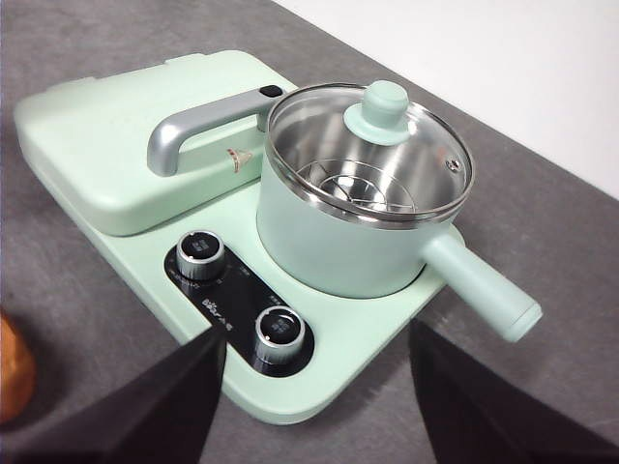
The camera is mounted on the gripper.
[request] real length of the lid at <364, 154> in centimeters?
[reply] Approx. 15.4 centimeters.
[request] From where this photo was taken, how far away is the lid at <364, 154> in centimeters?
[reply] Approx. 35.0 centimeters.
